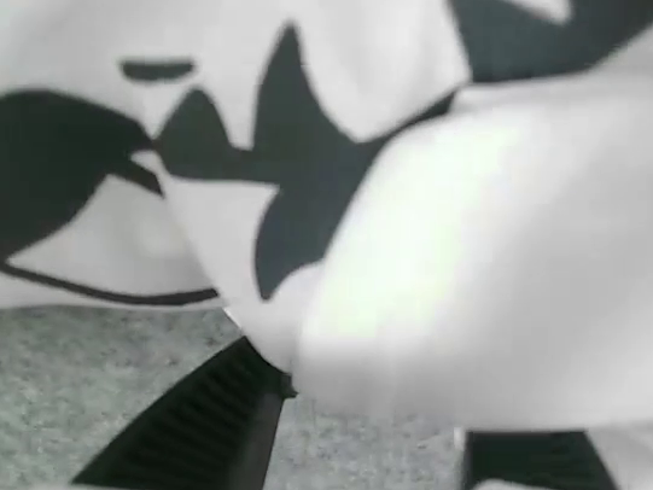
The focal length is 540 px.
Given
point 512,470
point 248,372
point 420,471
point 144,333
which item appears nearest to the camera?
point 512,470

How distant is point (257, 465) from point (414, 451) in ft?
0.271

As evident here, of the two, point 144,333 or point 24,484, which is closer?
point 144,333

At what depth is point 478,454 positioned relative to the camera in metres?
0.087

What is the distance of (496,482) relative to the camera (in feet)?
0.260

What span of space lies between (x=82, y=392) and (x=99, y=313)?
0.035 metres

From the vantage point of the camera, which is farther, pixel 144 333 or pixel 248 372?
pixel 144 333

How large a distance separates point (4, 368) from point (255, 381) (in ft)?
0.303

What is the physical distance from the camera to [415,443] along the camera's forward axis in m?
0.163

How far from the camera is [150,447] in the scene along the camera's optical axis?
0.288 ft

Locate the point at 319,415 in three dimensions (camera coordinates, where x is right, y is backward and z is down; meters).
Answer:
(-0.002, -0.159, 0.050)

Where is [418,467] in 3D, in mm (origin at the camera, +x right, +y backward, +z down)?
(29, -170, 70)

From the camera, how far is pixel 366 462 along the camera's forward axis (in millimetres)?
171

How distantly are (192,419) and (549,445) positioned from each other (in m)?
0.061

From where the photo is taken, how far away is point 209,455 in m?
0.088

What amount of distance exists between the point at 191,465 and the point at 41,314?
80 mm

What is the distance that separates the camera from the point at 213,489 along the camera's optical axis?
8.2 centimetres

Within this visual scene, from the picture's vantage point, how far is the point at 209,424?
0.095 m

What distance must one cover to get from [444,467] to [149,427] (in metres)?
0.109

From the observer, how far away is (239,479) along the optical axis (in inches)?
3.39

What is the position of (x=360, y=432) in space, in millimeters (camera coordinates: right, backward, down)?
(10, -162, 56)

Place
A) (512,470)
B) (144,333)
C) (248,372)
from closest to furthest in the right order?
(512,470), (248,372), (144,333)

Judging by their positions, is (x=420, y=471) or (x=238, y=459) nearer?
(x=238, y=459)
